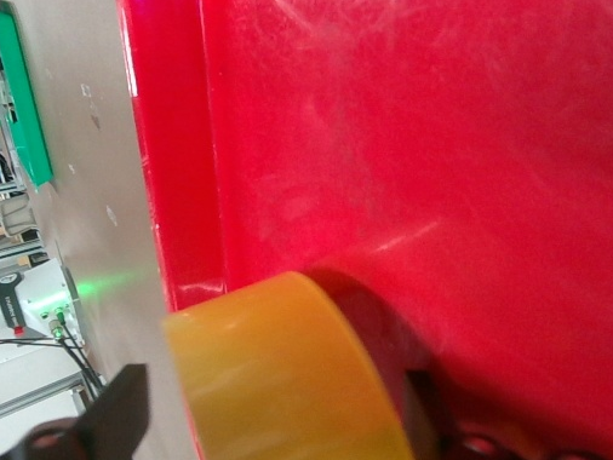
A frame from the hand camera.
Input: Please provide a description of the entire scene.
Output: A smooth red plastic container fills most of the view, with a shiny amber-coloured curved object at the bottom between dark, blurry gripper fingers. To the left is a greyish-brown surface with a green item at the top. Farther down on that side, a white device with cables casts a green glow.
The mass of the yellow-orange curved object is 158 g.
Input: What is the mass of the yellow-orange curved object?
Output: The mass of the yellow-orange curved object is 158 g.
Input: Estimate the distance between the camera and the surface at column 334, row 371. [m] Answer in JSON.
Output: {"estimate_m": 0.126}
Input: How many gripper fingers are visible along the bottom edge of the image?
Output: Two gripper fingers are visible.
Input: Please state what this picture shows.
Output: The picture shows a close view of a curved, glossy yellow-orange object resembling a roll of tape, against a red plastic tray or bin, with gripper fingers at the lower edge.
